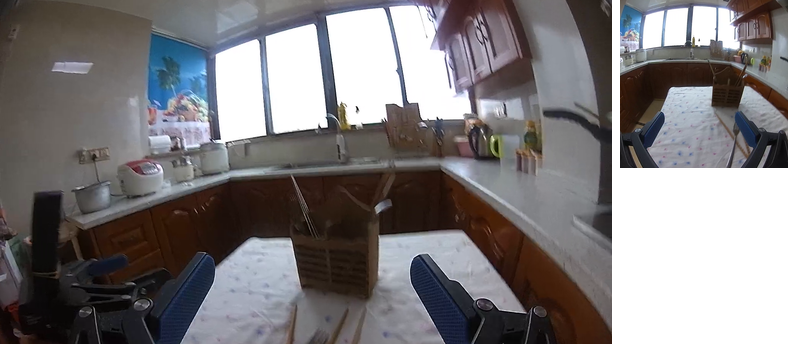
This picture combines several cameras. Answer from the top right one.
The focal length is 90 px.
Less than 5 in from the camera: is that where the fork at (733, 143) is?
No.
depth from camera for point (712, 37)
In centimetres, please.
182.5 cm.
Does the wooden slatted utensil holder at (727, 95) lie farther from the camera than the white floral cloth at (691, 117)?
Yes.
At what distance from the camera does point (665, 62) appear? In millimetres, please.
1248 mm.
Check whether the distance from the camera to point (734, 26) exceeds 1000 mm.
Yes.
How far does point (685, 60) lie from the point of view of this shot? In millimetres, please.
1276 mm.
